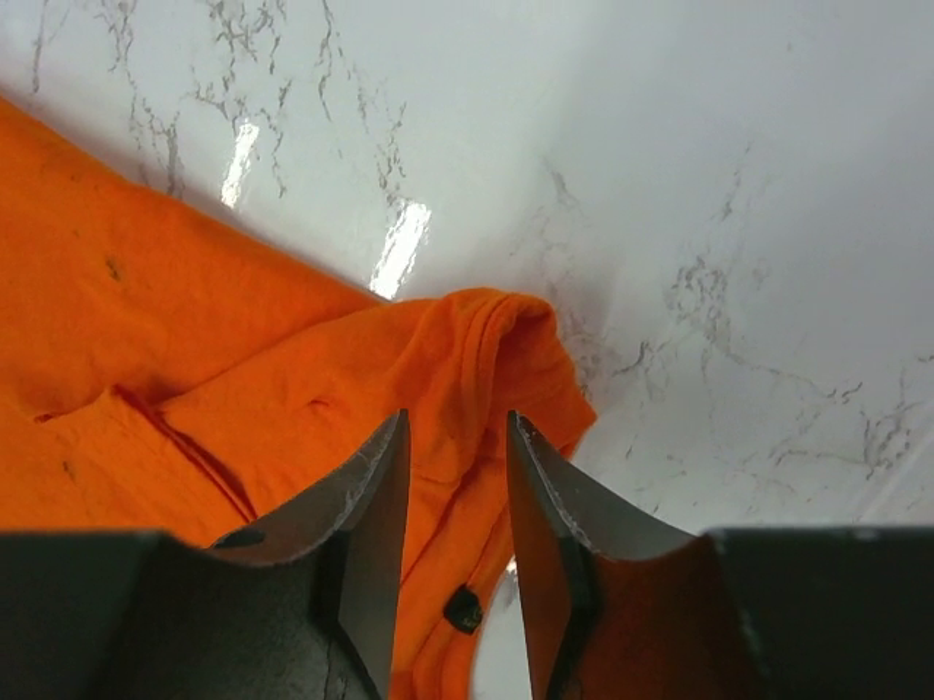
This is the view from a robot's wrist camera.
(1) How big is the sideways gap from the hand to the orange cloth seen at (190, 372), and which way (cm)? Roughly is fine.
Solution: 11 centimetres left
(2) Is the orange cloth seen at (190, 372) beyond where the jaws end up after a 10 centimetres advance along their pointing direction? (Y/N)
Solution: N
